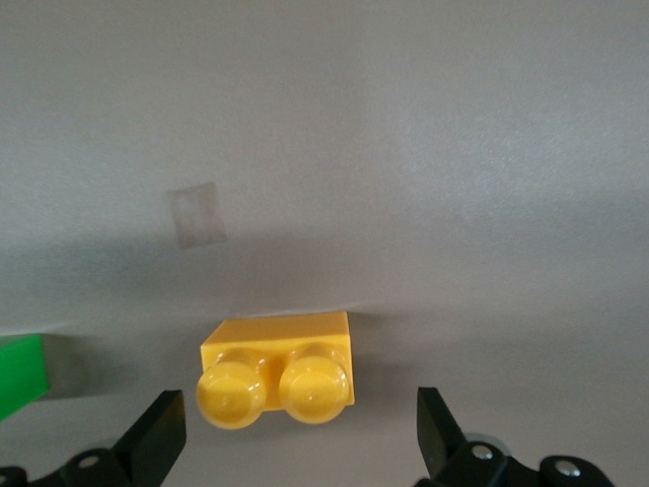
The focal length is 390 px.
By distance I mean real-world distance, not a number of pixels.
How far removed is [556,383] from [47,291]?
261 millimetres

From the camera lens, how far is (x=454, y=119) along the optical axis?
0.188m

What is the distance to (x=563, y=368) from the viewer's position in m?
0.200

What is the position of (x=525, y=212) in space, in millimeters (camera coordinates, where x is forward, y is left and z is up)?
(193, -98, 17)

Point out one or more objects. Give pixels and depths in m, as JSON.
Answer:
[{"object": "yellow block", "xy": [279, 368], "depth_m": 0.160}]

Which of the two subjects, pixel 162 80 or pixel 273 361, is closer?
pixel 273 361

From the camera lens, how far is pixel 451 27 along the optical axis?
0.606 feet

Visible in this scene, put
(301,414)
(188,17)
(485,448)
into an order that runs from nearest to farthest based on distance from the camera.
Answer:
1. (485,448)
2. (301,414)
3. (188,17)

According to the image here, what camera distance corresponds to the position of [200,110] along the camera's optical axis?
0.611ft

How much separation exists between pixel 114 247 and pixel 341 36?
0.490 ft

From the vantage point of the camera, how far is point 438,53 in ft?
0.609

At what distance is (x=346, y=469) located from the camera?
20.2 centimetres

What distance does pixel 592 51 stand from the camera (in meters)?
0.187

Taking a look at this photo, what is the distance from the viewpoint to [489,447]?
0.340ft

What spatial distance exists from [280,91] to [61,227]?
125 mm

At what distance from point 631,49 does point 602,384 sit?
6.53 inches

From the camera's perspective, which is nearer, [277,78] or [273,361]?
[273,361]

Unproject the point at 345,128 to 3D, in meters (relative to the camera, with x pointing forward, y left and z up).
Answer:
(0.188, -0.008, 0.057)
